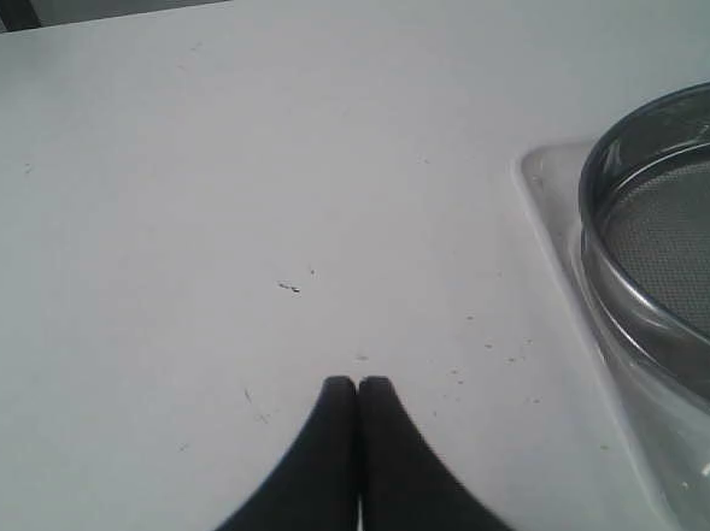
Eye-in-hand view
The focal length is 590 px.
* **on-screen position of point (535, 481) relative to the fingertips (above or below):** below
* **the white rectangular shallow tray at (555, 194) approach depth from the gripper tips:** 23.9 cm
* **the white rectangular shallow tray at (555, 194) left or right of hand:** right
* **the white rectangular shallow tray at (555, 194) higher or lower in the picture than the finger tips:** higher
